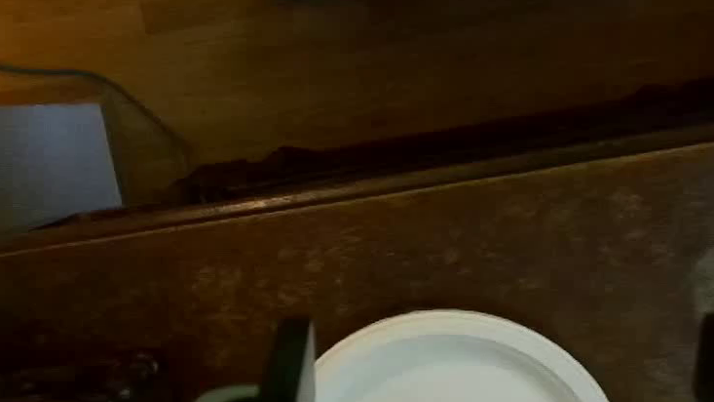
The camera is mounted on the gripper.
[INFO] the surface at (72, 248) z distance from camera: 53.3 centimeters
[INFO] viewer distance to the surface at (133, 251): 52.8 centimeters
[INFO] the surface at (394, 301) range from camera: 51.1 centimeters
